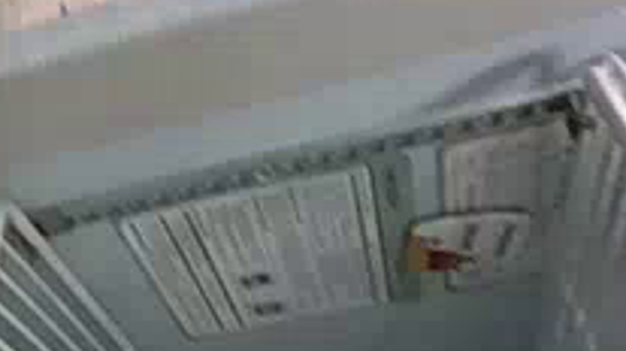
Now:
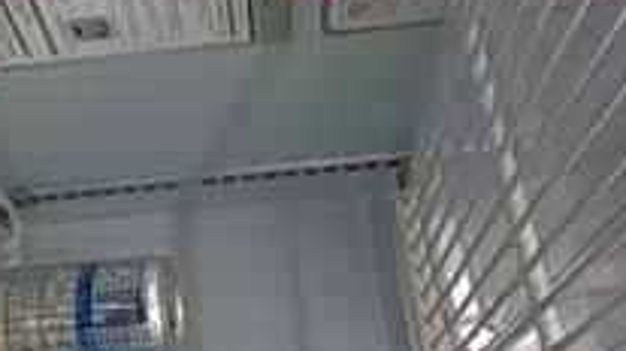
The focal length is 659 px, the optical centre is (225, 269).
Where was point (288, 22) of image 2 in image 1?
[417, 288]
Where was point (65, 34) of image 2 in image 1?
[250, 313]
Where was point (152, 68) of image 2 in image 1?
[314, 326]
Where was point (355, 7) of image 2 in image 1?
[470, 274]
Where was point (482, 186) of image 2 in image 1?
out of view
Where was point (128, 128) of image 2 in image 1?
out of view
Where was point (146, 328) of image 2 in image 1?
out of view
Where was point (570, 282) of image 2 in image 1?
out of view
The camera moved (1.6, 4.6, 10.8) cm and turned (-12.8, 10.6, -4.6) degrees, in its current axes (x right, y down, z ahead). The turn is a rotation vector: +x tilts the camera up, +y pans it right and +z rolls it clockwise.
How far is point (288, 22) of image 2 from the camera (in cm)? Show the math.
In image 1: (417, 288)
Lens distortion: small
With the camera's turn undone = (417, 288) rotated by (12.8, -10.6, 4.6) degrees = (296, 151)
Parallax in y = 151 - 22 = 129 px
Pixels from centre = 151 - 269 = -118 px
Depth = (focal length * move down - pixels from centre * move ahead) / parallax = (659 * 4.6 - (-118) * 10.8) / 129 = (3031.4 - (-1274.4)) / 129 = 4305.8 / 129 = 33.4 cm
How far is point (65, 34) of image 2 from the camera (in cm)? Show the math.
In image 1: (250, 313)
Lens distortion: small
With the camera's turn undone = (250, 313) rotated by (12.8, -10.6, 4.6) degrees = (129, 161)
Parallax in y = 161 - 34 = 127 px
Pixels from centre = 161 - 269 = -108 px
Depth = (focal length * move down - pixels from centre * move ahead) / parallax = (659 * 4.6 - (-108) * 10.8) / 127 = (3031.4 - (-1166.4)) / 127 = 4197.8 / 127 = 33.1 cm
